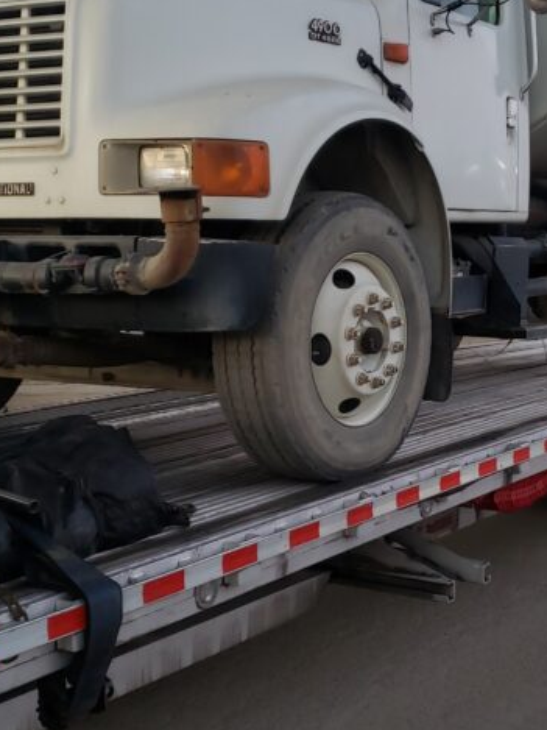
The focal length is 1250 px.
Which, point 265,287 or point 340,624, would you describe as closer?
point 265,287

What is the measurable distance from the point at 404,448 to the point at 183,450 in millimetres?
936

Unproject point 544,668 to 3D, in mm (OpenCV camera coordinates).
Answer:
(1005, 1122, 4607)

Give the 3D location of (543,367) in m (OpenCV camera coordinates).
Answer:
(1.84, 0.02, 8.41)

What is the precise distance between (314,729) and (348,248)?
5.27 ft

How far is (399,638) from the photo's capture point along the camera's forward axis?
4979mm

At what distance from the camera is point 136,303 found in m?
3.94

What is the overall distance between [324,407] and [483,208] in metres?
1.72

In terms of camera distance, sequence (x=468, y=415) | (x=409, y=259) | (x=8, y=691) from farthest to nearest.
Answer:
(x=468, y=415) > (x=409, y=259) > (x=8, y=691)

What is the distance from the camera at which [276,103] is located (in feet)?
13.4

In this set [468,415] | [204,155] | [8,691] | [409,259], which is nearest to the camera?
[8,691]

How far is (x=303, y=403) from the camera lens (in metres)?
4.16

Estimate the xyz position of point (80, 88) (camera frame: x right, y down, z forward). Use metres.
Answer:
(-0.61, -0.87, 3.99)

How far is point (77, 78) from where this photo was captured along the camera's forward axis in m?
3.99

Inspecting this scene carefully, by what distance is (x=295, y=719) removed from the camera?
164 inches

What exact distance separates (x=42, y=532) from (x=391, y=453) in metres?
1.58

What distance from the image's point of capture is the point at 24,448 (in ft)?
12.9

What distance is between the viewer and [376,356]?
4537mm

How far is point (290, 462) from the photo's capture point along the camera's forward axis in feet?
14.1

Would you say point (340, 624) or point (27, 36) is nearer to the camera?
point (27, 36)

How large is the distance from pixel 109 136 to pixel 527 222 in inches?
131

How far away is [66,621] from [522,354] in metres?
6.68

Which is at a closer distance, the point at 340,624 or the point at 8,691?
the point at 8,691
